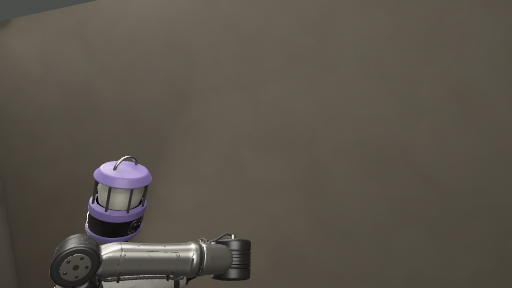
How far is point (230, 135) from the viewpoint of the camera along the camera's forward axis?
183.4 cm

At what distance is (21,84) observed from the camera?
216.2cm

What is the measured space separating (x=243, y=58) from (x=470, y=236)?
6.073 ft

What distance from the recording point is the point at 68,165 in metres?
2.143

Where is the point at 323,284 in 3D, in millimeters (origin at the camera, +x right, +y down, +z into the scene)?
(478, 995, 1800)

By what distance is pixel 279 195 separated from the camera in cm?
180.3

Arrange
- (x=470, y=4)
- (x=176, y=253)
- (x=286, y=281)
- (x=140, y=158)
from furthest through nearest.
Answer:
1. (x=140, y=158)
2. (x=286, y=281)
3. (x=470, y=4)
4. (x=176, y=253)

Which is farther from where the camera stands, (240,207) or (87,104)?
(87,104)

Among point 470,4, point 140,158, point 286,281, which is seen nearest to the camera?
point 470,4

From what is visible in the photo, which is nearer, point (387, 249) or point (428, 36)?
point (428, 36)

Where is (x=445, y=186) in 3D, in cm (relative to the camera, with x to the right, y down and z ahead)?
(118.2, 26.5, 158.5)

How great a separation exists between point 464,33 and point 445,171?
824 mm

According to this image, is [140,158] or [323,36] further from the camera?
[140,158]

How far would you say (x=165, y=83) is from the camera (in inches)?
74.68

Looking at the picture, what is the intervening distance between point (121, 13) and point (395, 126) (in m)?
2.110

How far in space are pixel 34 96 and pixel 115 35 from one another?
928mm

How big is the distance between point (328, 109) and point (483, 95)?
0.884 metres

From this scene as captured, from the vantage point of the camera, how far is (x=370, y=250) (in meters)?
1.713

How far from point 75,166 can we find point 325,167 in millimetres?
2026

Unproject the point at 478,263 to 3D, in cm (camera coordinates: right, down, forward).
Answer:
(139.1, 74.7, 158.9)

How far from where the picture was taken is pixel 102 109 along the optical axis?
2026mm

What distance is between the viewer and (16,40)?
6.987 ft

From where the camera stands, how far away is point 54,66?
2.079 m
